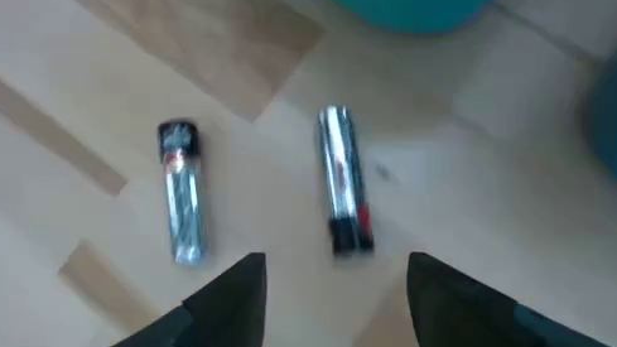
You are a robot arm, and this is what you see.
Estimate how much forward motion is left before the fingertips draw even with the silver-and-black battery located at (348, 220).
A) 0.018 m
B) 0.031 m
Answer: B) 0.031 m
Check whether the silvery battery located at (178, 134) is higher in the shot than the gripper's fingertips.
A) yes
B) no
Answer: A) yes
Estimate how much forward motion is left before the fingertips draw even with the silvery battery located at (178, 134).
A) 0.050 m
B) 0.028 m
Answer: A) 0.050 m
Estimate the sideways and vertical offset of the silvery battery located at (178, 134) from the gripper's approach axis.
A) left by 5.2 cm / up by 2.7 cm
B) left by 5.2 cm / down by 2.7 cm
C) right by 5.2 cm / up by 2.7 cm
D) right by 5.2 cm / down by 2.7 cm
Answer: A) left by 5.2 cm / up by 2.7 cm
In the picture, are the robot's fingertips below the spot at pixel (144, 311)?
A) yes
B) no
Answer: B) no
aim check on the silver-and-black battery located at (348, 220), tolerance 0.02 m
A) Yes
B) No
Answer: A) Yes
